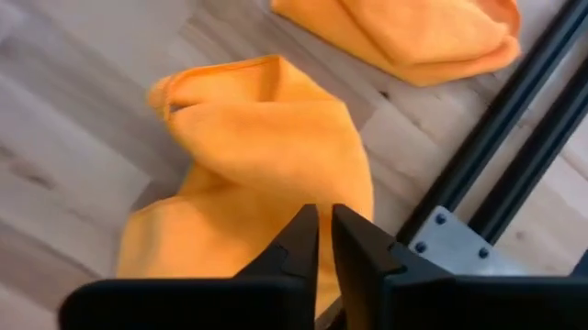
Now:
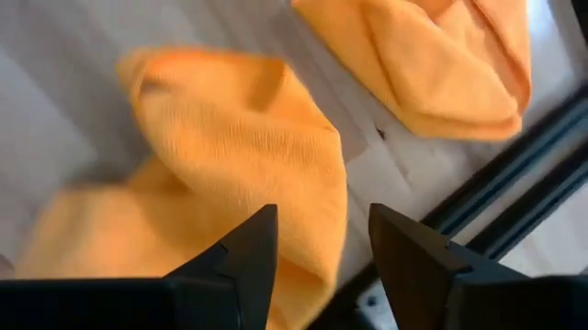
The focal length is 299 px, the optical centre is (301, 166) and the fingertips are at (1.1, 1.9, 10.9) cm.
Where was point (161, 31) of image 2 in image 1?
[173, 61]
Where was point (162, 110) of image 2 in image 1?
[191, 122]
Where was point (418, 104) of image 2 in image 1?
[408, 56]
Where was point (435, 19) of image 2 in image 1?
out of view
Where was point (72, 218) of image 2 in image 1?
[145, 232]
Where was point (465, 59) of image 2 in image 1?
[439, 0]
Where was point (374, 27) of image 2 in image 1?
[345, 1]
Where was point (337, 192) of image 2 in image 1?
[354, 148]
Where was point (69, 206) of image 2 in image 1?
[140, 226]
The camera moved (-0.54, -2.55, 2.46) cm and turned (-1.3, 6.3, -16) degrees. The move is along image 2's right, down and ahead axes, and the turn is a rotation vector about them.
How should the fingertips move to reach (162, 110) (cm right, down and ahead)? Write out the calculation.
In image 1: (191, 122)
Lens distortion: small
With the camera's turn undone = (191, 122) rotated by (1.3, -6.3, 16) degrees = (170, 78)
Shift in y = 78 - 110 = -32 px
Pixels from centre = 78 - 166 = -88 px
Depth = (focal length * move down - pixels from centre * move ahead) / shift = (299 * (-2.55) - (-88) * 2.46) / (-32) = (-762.45 - (-216.48)) / (-32) = -545.97 / (-32) = 17.1 cm
Right of the camera = (x - centre x) * depth / focal length = (162 - 301) * 17.1 / 299 = -7.9 cm
Down from the camera = (y - centre y) * depth / focal length = (110 - 166) * 17.1 / 299 = -3.2 cm
Offset = (right, down, depth) - fingertips = (-7.9, -3.2, 17.1) - (1.1, 1.9, 10.9) = (-9.0, -5.1, 6.2) cm
Between the fingers? no
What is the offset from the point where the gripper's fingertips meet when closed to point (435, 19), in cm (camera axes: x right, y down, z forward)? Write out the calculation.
In image 1: out of view, so can't triangulate
Depth: about 21.9 cm
Right of the camera: about 10.0 cm
Down from the camera: about -10.9 cm
Offset = (right, down, depth) - fingertips = (10.0, -10.9, 21.9) - (1.1, 1.9, 10.9) = (8.9, -12.8, 11.0) cm
Between the fingers? no
